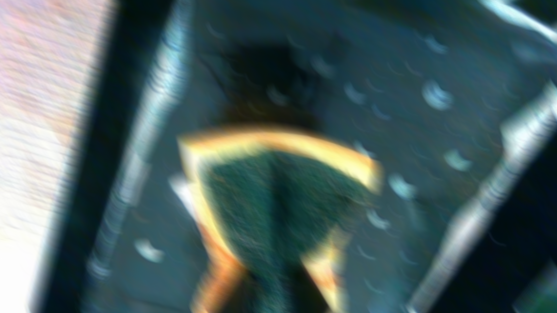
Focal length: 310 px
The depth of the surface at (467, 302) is 15.4 cm.
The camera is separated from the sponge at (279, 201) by 9.0 cm.
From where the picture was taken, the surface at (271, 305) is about 8.1 cm away.
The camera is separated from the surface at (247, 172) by 9.0 cm.
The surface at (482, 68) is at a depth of 13.8 cm.
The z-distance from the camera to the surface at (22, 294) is 16.0 cm.
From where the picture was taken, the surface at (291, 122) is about 14.0 cm away.
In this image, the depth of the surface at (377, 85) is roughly 13.8 cm.
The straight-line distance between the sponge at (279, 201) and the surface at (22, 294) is 16.7 cm.
